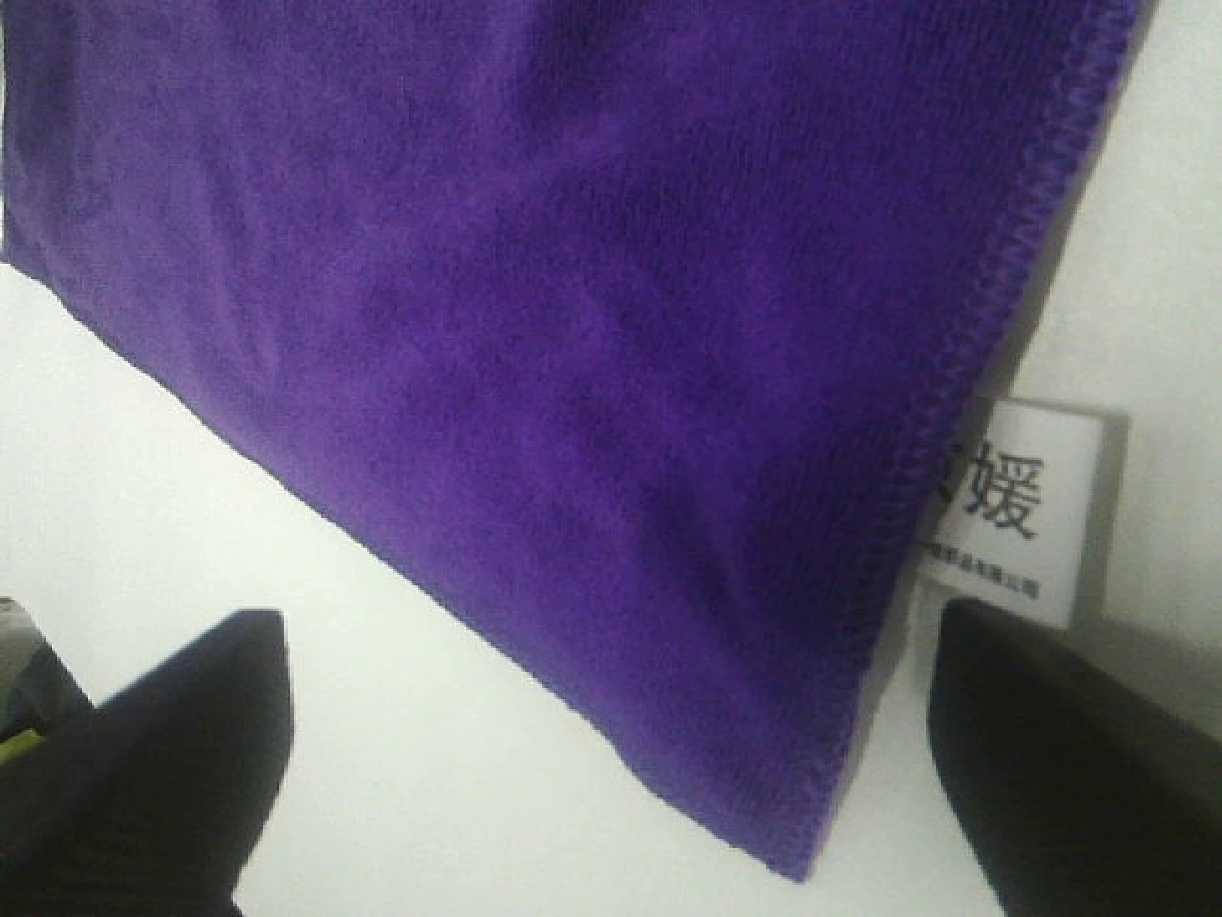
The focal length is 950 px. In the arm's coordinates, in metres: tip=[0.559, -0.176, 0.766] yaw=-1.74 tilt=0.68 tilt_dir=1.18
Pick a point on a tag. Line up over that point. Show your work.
Tag: at (1016, 488)
Going straight down, the gripper lands at: (723, 604)
Gap right in the image: about 0.038 m
Gap up in the image: about 0.025 m
Image right, in the arm's axes = (cos(yaw), sin(yaw)) = (cos(-1.74), sin(-1.74)) = (-0.168, -0.986)
Image up, in the arm's axes = (-sin(yaw), cos(yaw)) = (0.986, -0.168)
Move = gap right * image right + gap up * image up = 0.038 * (-0.168, -0.986) + 0.025 * (0.986, -0.168) = (0.018, -0.042) m
Goal = tip + move = (0.559, -0.176) + (0.018, -0.042) = (0.577, -0.218) m
Length of the move = sqrt(0.018^2 + (-0.042)^2) = 0.046 m
Lined up before the move (within 0.02 m)? 0.046 >= 0.02, so no
